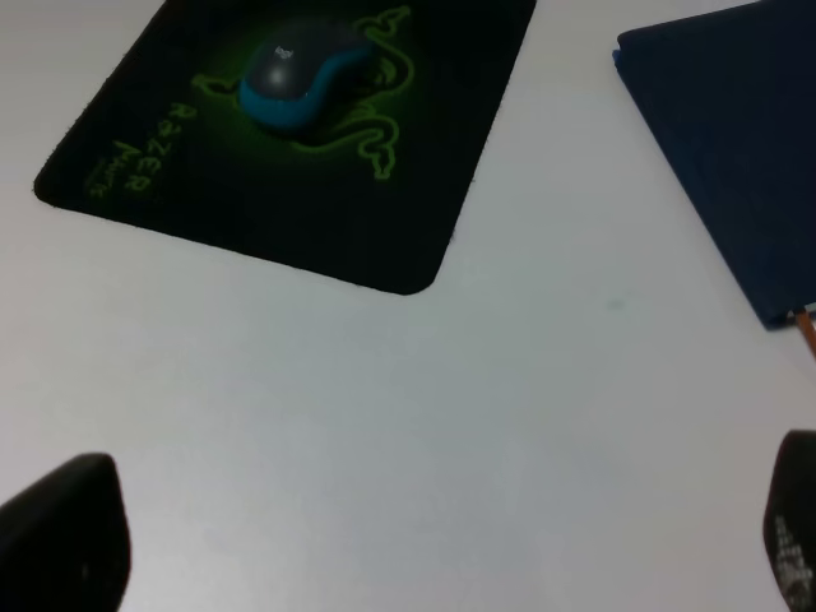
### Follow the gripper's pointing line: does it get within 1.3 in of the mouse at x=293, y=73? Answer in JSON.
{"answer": false}

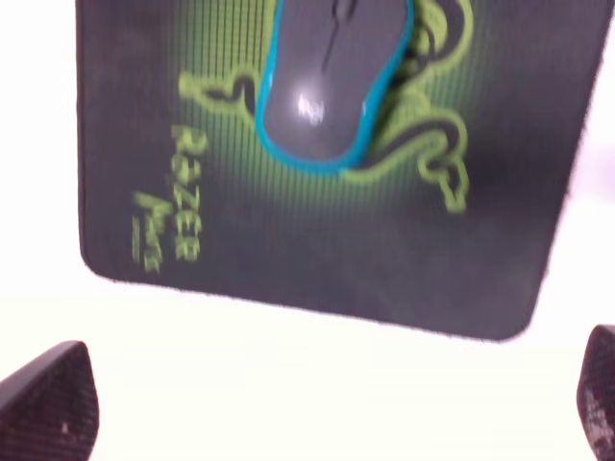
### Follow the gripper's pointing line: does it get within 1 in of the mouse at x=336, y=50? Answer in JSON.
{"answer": false}

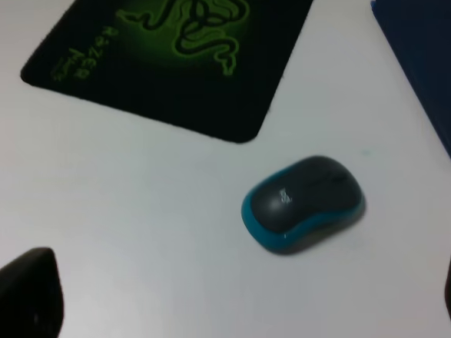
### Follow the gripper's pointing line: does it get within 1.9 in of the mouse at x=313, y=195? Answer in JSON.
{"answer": false}

